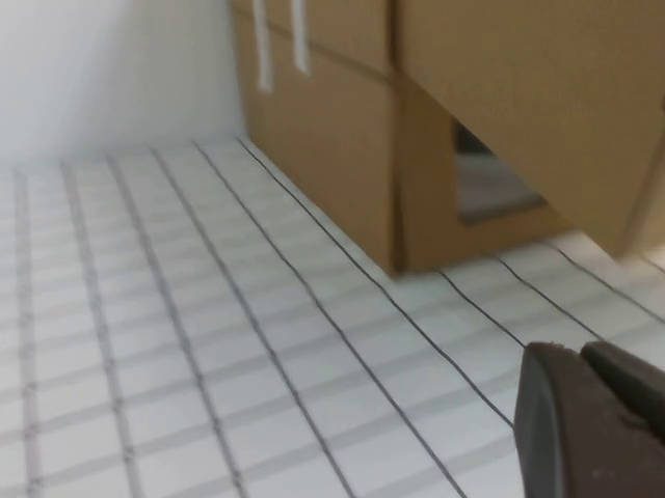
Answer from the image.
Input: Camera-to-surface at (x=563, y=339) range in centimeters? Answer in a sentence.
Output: Measured from the camera, the surface at (x=563, y=339) is 41.7 centimeters away.
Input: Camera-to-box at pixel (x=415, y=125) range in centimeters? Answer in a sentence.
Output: Measured from the camera, the box at pixel (x=415, y=125) is 40.8 centimeters away.
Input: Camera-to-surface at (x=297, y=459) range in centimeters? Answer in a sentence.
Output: Measured from the camera, the surface at (x=297, y=459) is 33.7 centimeters away.
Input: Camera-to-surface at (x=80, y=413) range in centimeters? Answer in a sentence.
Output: Measured from the camera, the surface at (x=80, y=413) is 37.4 centimeters away.
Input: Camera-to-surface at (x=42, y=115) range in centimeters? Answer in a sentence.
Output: Measured from the camera, the surface at (x=42, y=115) is 65.4 centimeters away.
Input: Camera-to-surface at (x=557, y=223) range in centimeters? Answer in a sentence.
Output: Measured from the camera, the surface at (x=557, y=223) is 51.6 centimeters away.
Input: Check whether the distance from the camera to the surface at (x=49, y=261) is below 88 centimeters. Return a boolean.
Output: True
